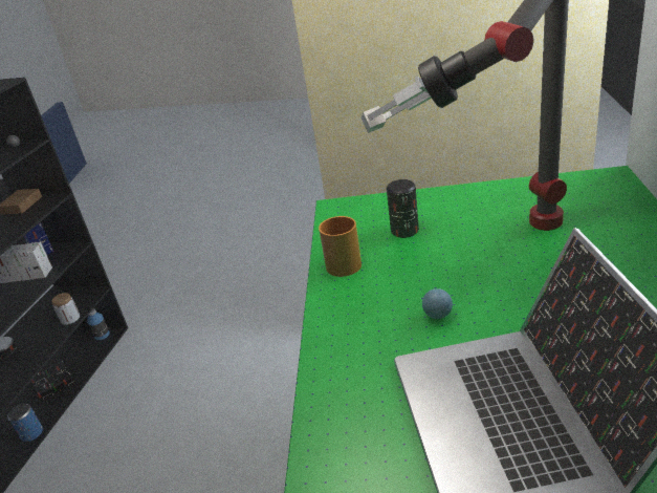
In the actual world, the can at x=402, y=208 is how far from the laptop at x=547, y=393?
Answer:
1.8 feet.
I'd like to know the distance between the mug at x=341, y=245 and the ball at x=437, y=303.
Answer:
0.8 feet.
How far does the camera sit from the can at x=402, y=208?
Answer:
4.5 feet.
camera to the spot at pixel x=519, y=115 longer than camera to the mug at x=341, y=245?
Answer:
Yes.
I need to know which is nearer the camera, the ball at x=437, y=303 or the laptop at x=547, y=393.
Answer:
The laptop.
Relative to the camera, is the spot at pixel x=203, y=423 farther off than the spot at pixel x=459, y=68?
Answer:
Yes.
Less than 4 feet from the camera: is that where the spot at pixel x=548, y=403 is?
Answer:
Yes.
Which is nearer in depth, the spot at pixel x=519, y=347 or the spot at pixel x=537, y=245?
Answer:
The spot at pixel x=519, y=347.
